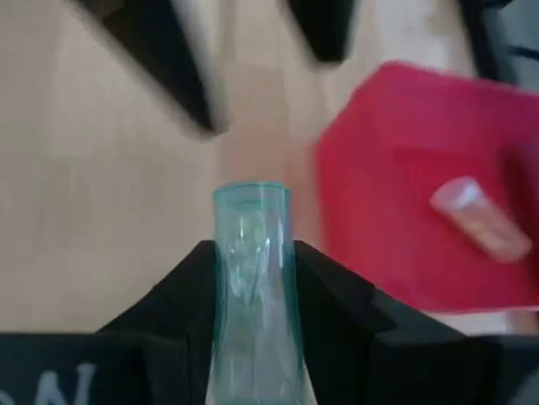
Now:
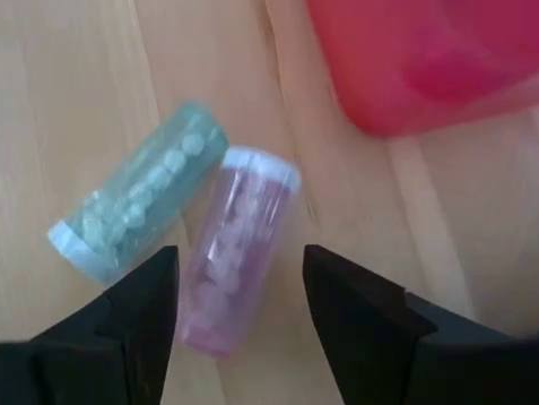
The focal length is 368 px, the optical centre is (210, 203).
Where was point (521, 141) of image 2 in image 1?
hidden
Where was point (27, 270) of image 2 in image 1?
hidden
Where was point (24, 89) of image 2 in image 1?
[129, 209]
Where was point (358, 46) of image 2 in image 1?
[345, 248]
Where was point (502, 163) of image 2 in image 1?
hidden
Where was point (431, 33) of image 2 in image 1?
[393, 272]
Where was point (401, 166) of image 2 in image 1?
hidden
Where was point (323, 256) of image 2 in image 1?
on the gripper
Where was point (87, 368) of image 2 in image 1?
on the gripper
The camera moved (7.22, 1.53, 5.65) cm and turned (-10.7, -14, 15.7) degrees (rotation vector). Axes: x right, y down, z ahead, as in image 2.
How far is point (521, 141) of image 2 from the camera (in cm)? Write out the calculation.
In image 1: hidden, so can't triangulate
Depth: about 13.9 cm
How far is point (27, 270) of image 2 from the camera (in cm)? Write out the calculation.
In image 1: hidden, so can't triangulate
Depth: about 12.7 cm
